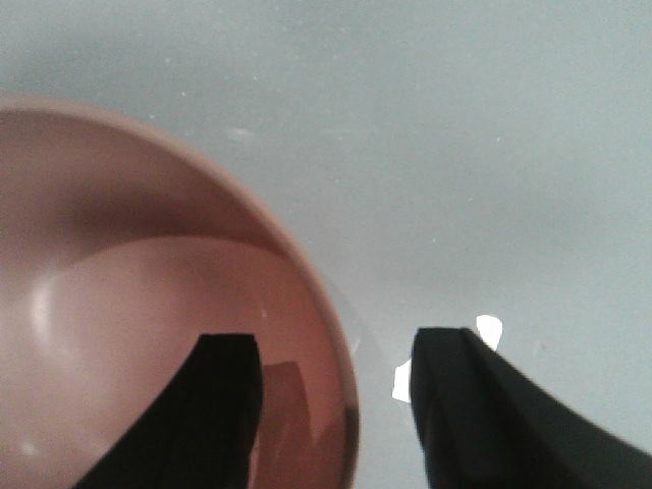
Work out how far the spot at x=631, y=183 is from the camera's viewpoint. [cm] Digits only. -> 14.9
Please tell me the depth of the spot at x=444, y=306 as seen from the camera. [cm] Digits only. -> 15.8
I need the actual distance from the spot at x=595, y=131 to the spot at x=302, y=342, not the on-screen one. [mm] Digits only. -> 105
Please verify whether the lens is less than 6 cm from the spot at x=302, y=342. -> No
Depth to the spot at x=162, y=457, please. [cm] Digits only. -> 7.2
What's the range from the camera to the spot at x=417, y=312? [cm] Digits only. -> 15.9
